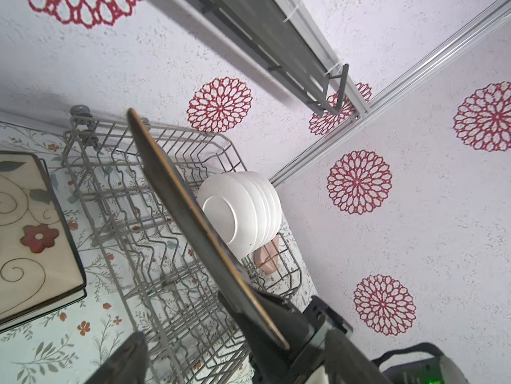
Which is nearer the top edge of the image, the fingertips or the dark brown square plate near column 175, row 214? The dark brown square plate near column 175, row 214 is nearer the top of the image than the fingertips.
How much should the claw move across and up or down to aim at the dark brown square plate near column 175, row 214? Jog 4.3cm to the left and 0.4cm up.
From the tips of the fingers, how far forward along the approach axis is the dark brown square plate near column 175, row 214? The dark brown square plate near column 175, row 214: 9.2cm.
